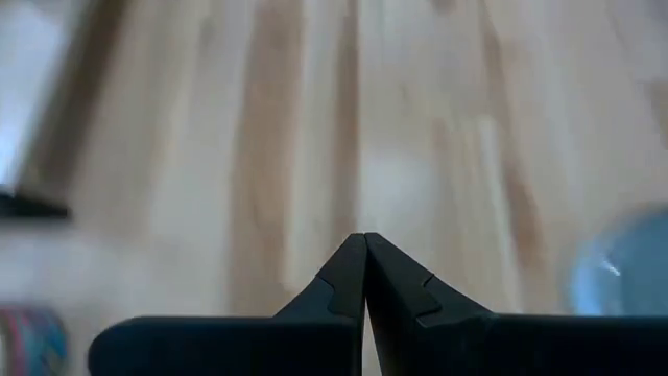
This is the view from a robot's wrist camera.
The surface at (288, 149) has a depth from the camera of 23.0 centimeters.
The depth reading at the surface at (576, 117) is 21.1 centimeters.
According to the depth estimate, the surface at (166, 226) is 22.1 centimeters from the camera.
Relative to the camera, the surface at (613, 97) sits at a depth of 21.3 centimeters.
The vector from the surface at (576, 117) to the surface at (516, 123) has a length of 3.7 centimeters.
